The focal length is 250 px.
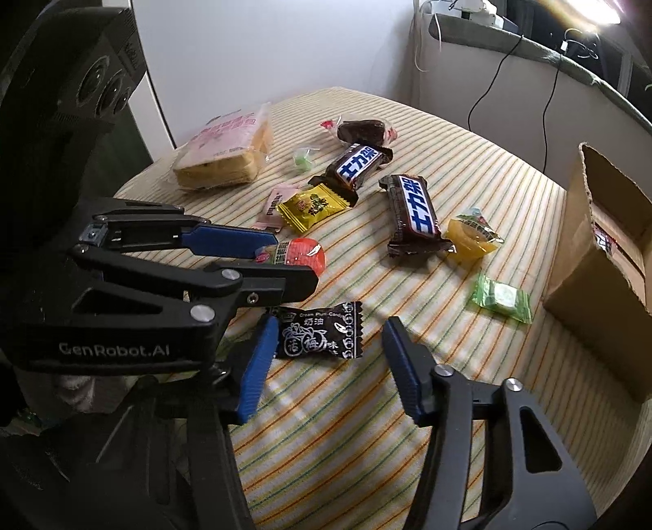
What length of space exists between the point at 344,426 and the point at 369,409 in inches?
0.56

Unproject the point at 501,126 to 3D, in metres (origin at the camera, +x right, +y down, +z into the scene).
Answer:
(0.408, -0.307, 0.426)

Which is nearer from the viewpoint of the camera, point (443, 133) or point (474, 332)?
point (474, 332)

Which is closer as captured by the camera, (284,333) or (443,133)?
(284,333)

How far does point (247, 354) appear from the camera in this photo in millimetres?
82

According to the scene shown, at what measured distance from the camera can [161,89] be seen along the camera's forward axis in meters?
0.233

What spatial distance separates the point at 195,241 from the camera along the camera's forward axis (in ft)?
0.412

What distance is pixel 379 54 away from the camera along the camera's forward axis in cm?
43.1

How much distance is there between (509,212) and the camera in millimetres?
174

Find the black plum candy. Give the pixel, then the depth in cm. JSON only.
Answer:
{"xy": [320, 332], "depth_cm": 11.4}

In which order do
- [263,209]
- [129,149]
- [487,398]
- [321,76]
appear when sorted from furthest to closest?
[321,76] → [129,149] → [263,209] → [487,398]

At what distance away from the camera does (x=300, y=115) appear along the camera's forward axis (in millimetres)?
302

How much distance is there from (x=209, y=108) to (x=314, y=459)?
1.402ft

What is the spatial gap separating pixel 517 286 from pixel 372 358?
4.40 inches

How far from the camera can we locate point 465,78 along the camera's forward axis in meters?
0.421

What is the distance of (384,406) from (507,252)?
0.450ft

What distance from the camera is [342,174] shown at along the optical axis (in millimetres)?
183

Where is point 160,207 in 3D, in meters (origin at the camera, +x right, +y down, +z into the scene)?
(-0.102, -0.031, 0.128)
